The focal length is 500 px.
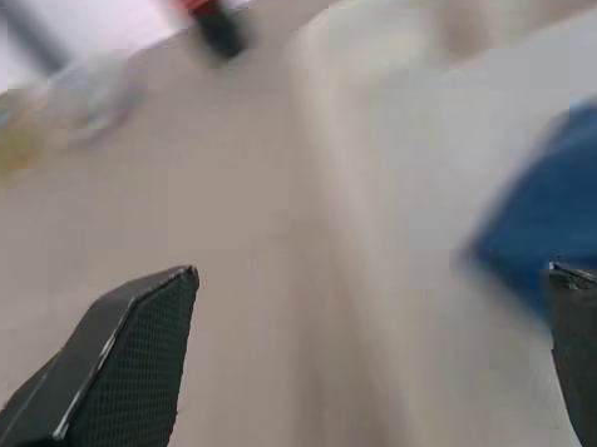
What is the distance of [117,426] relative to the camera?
2.59 inches

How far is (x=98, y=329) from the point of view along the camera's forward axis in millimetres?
70

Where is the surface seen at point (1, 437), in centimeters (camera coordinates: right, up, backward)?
(-3.4, -2.5, -5.9)

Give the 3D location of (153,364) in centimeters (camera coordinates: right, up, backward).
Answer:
(-2.2, -2.2, -7.8)

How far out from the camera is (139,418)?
0.07 meters

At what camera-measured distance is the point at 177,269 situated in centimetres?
9.6

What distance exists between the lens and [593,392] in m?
0.08

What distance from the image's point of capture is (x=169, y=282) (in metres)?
0.09

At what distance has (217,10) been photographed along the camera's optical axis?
18.94 inches

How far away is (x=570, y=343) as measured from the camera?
0.09m

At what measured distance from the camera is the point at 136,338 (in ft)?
0.24

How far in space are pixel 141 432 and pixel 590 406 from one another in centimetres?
7.1

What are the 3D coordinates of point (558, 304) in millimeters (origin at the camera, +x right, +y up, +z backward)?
(50, -16, -92)
